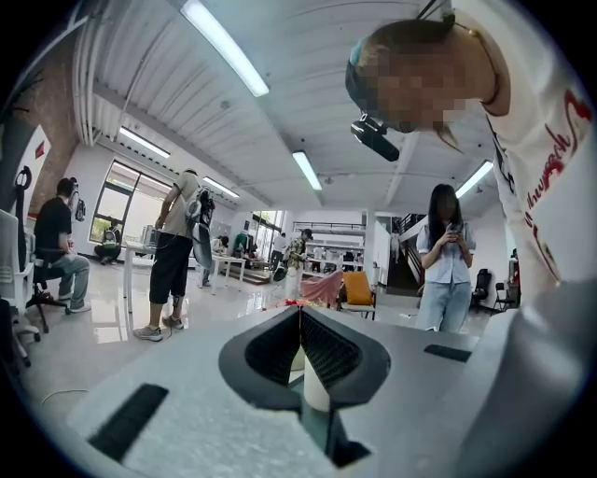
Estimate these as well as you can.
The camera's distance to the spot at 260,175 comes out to 3.37m.
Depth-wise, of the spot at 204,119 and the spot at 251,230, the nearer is the spot at 204,119.
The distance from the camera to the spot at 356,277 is 1.95m.
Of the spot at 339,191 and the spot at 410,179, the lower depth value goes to the spot at 410,179.
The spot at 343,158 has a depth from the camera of 2.40m.
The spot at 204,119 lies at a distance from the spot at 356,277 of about 3.53m.
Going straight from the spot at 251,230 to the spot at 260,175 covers 2.49m.
